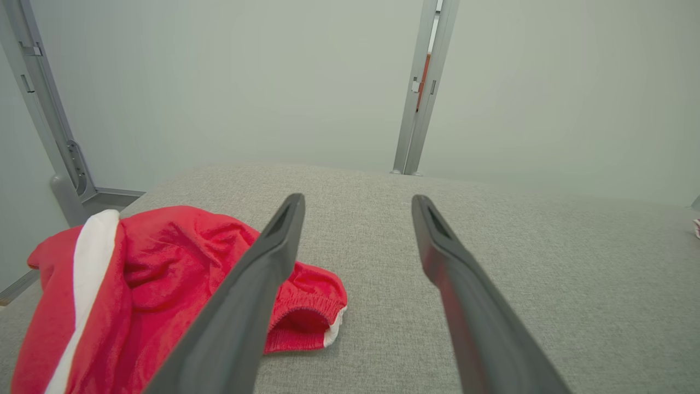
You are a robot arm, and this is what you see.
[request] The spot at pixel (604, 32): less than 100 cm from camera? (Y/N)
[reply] Y.
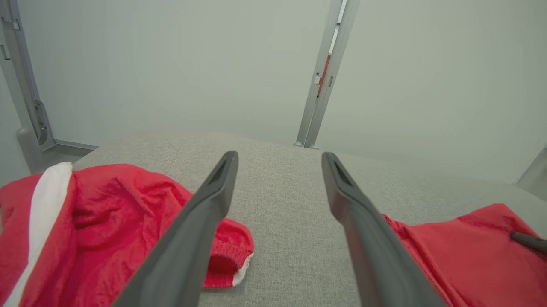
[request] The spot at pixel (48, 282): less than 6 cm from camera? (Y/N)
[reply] N.
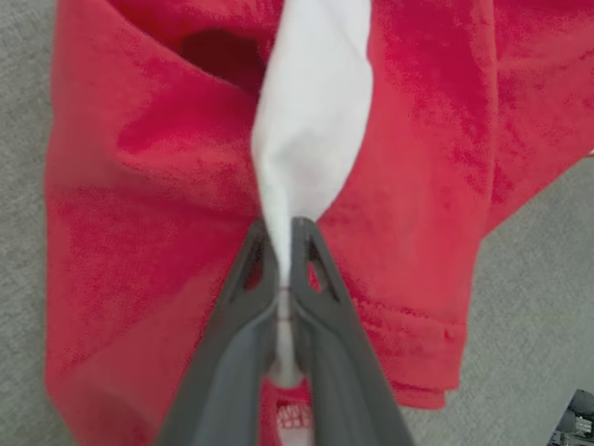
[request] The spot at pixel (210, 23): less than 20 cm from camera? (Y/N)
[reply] Y.
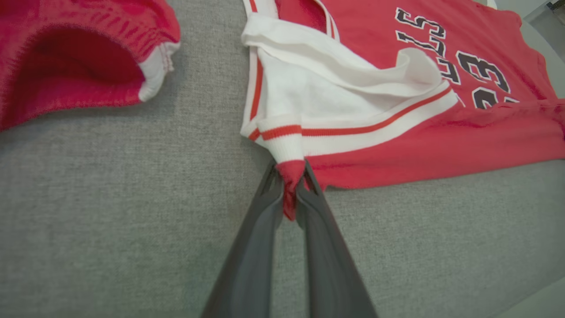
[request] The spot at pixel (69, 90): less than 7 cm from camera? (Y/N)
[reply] N.
